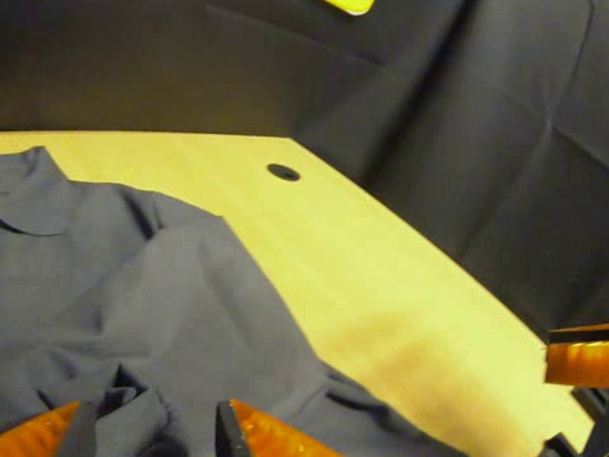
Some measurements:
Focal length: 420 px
How far from the camera would you say point (305, 44) is? Give it in meters. Reply in plain English. -> Point (305, 44) sits about 0.564 m away.
In terms of distance from the camera, does point (183, 107) exceed point (471, 69)? Reply YES or NO. -> NO
Pick the farther one: point (64, 439) or point (203, 83). Reply in plain English. -> point (203, 83)
What's the 3D distance point (471, 69) to point (305, 44)? Give it in meters. Reply in plain English. -> ~0.306 m
In terms of distance to the camera, which is greater: point (56, 208) or point (38, 118)? Reply in plain English. -> Point (38, 118) lies farther out.
Give the 3D distance separating point (64, 439) and point (183, 107). Give it in meters. Reply in plain English. -> Close to 0.532 m.
